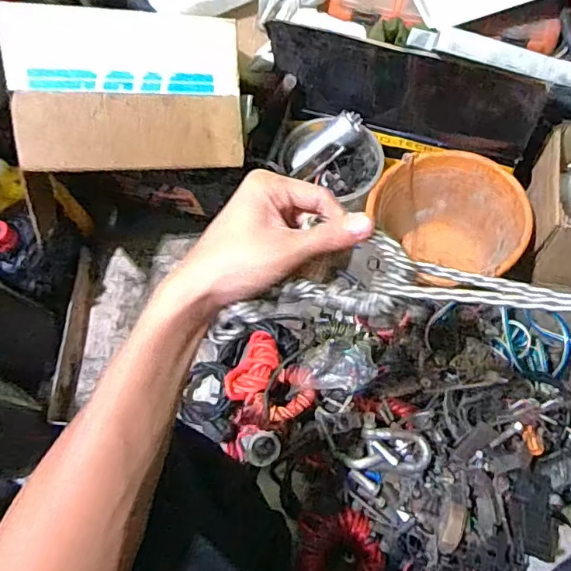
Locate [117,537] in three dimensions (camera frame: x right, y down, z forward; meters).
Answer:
(-0.098, 0.152, 0.350)

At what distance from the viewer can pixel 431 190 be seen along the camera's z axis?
90.0cm

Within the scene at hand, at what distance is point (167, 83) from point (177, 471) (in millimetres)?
470

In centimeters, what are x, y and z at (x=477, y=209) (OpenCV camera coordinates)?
(34.7, -13.8, 89.0)

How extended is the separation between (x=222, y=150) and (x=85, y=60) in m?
0.187

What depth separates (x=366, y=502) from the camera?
2.240ft

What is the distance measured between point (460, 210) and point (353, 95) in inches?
11.39

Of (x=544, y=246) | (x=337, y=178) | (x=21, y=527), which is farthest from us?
(x=337, y=178)

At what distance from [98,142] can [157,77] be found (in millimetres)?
109

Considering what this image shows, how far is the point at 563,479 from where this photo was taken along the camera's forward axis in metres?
0.685

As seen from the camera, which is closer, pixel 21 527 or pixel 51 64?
pixel 21 527

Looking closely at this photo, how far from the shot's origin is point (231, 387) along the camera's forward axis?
79.3 cm

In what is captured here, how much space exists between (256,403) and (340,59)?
20.82 inches

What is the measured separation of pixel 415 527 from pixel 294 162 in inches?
22.73

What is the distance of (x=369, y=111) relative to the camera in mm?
846

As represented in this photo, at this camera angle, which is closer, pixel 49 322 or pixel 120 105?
pixel 120 105

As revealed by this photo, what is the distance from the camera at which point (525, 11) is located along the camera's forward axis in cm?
79.4

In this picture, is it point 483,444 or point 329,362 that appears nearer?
point 483,444

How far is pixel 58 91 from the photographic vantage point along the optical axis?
664mm

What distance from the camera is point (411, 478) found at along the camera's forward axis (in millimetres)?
678

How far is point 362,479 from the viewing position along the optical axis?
0.677 meters

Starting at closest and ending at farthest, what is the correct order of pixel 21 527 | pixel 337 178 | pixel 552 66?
pixel 21 527 → pixel 552 66 → pixel 337 178

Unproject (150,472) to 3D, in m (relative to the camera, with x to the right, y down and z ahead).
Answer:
(-0.084, 0.121, 0.367)
